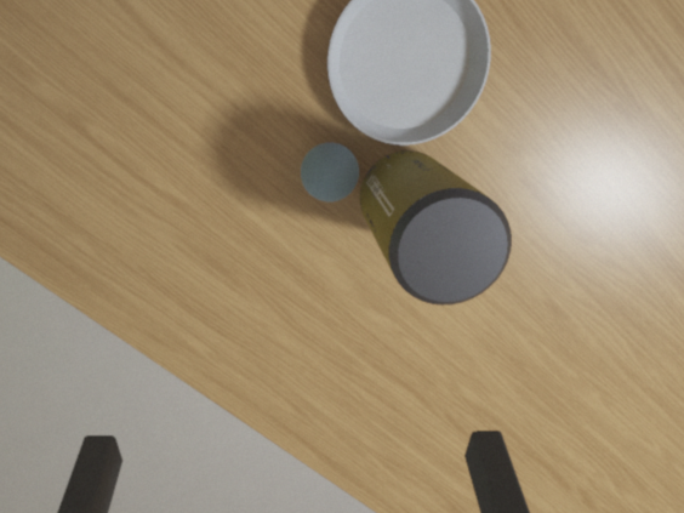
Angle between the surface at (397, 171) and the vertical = 0°
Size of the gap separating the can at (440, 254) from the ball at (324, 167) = 0.7 cm
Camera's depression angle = 68°
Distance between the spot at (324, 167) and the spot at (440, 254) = 10.5 cm
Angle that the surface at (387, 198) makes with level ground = 90°
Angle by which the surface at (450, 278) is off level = 0°
